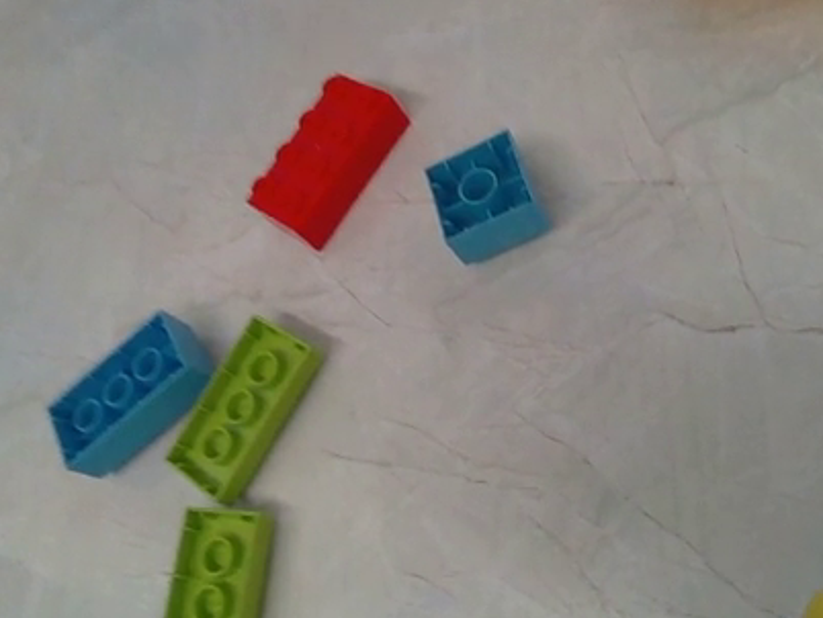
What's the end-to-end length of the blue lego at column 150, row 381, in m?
0.068 m

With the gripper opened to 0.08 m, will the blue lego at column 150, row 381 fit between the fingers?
Yes

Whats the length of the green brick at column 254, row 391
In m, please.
0.064 m

